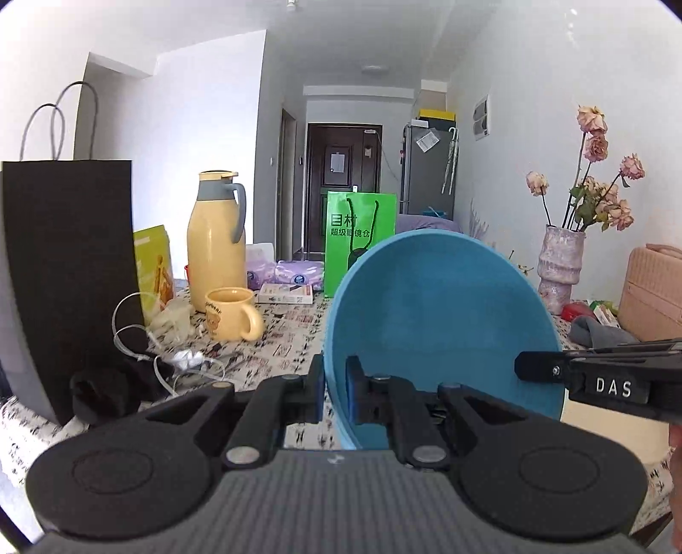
Can you tell how much farther the camera is from the surface at (331, 127) than from the surface at (94, 413)? 4.31 meters
Estimate the camera's range to the surface at (318, 445). 0.32 meters
Can you tell how far the surface at (359, 170) is from the camera? 4.74 meters
Between the surface at (406, 33) and the surface at (318, 445), what's the distance? 3.32 meters
Between the surface at (331, 127) and the surface at (94, 413), how far is it? 5.04 meters
I wonder if the surface at (265, 451) is further away from the camera than the surface at (406, 33). Return a boolean. False
Find out if the surface at (510, 246) is farther than 1 meter from the camera
Return a boolean. True
How far from the surface at (265, 451) is the surface at (510, 246)? 2.04 meters
